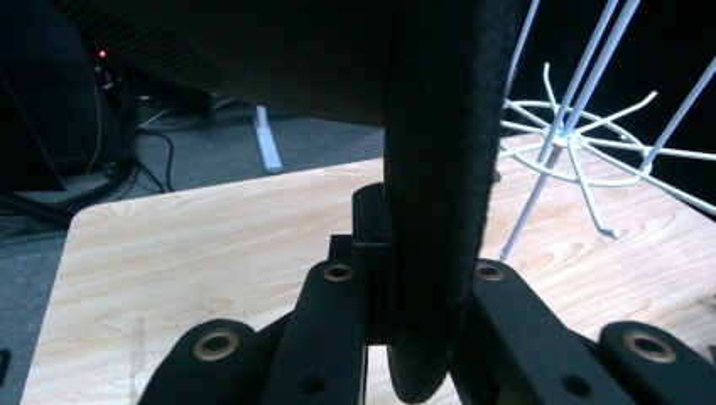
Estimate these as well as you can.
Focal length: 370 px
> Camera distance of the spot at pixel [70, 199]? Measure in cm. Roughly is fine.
Around 124 cm
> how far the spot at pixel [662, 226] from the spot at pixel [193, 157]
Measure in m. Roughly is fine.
Around 1.50 m
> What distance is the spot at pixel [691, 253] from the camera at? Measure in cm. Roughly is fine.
Around 45 cm
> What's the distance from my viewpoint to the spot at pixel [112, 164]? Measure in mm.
Around 1347 mm
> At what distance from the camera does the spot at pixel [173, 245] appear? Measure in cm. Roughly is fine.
Around 41 cm
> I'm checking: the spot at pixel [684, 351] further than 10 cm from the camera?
No
